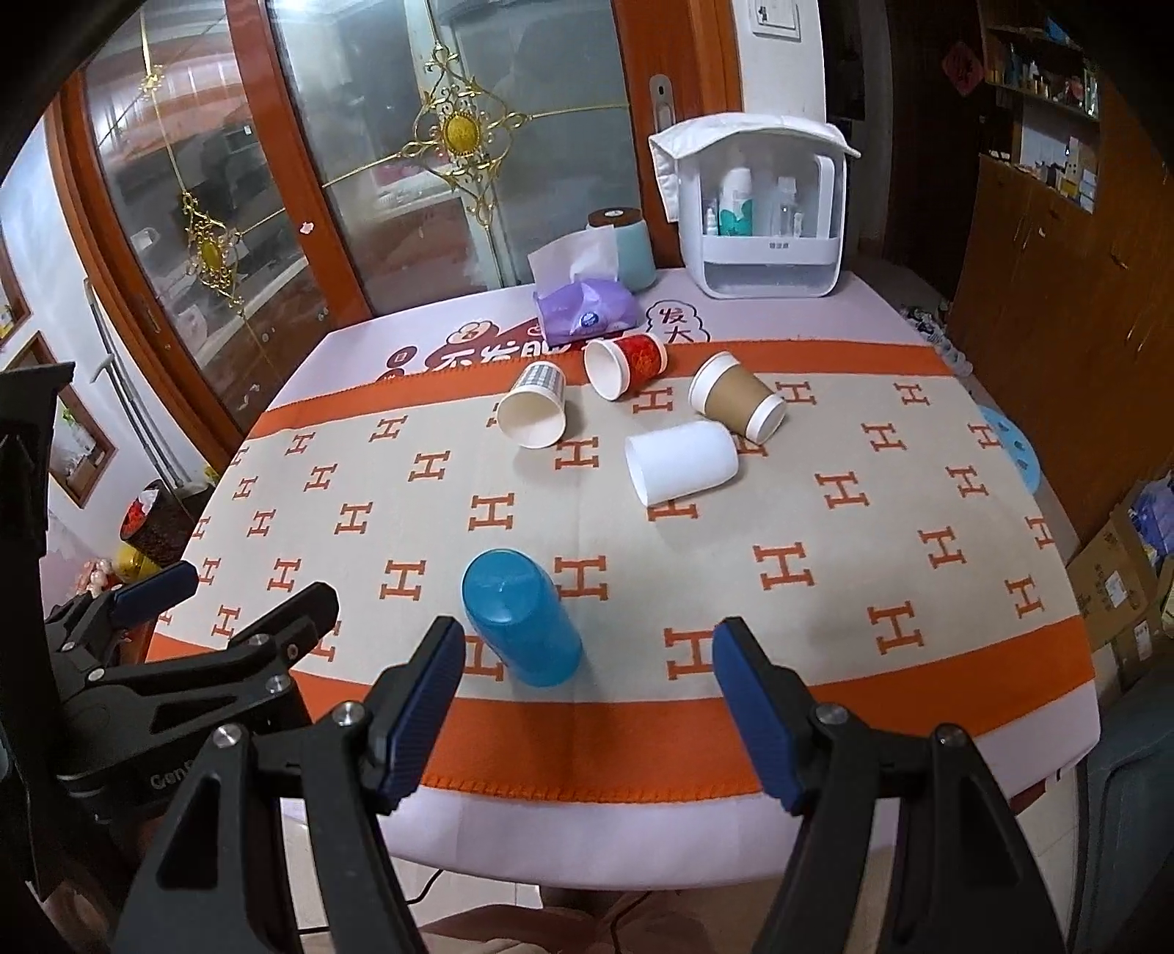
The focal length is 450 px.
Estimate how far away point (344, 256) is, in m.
0.723
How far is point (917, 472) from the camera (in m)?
0.388
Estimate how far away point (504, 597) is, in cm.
26.4
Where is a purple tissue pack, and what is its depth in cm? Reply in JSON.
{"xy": [585, 310], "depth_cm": 58.9}
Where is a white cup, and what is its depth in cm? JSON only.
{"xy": [687, 459], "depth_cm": 38.2}
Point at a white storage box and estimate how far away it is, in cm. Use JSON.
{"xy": [695, 153], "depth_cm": 46.2}
